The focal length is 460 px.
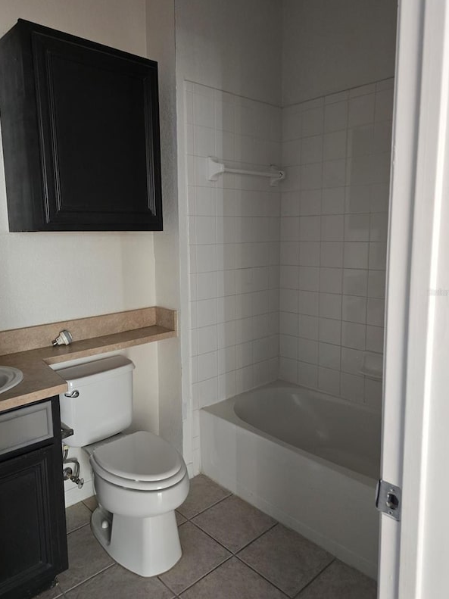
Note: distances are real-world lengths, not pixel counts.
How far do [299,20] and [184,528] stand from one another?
2847 millimetres

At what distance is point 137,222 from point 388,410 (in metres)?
1.67

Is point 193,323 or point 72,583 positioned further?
point 193,323

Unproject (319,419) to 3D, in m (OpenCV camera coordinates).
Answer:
(0.57, 0.72, 2.75)

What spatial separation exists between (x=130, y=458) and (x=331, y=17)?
253 centimetres

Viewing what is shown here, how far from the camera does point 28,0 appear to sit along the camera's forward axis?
1.94 meters

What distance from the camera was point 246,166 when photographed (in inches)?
104

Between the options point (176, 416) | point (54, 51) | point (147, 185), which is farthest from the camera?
point (176, 416)

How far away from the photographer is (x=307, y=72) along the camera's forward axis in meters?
2.66

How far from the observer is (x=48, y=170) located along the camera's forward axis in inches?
71.5

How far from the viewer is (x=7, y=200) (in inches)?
77.2

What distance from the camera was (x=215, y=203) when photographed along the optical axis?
2.51m

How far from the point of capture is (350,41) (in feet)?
8.03

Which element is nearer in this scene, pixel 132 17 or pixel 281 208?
pixel 132 17

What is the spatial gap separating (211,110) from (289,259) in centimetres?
102

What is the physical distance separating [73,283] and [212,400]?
102cm

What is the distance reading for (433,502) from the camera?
69 cm

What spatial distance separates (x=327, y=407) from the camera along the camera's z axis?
8.94ft

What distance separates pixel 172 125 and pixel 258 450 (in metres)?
1.69

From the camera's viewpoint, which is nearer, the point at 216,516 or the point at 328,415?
the point at 216,516

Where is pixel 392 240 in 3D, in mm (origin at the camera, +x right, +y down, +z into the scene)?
(249, -88, 675)

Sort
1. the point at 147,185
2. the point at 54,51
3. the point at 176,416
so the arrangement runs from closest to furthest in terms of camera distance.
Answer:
the point at 54,51, the point at 147,185, the point at 176,416

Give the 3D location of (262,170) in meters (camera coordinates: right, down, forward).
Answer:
(0.23, -0.78, 2.73)
